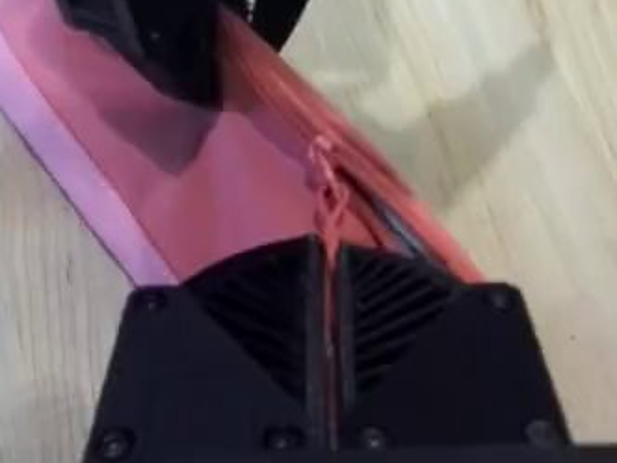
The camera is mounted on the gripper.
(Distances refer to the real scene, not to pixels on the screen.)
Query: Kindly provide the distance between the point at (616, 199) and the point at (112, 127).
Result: 23 cm
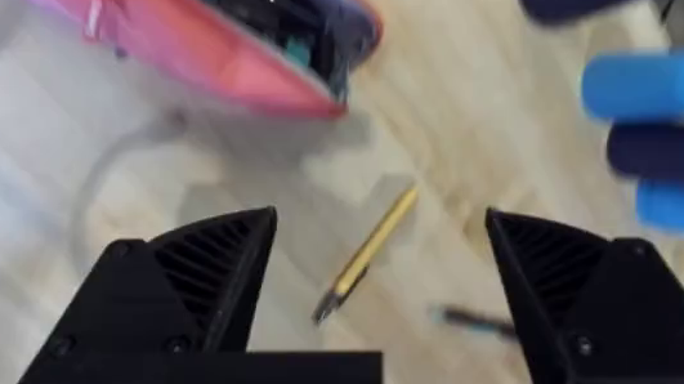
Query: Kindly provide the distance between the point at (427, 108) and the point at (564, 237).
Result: 27 cm
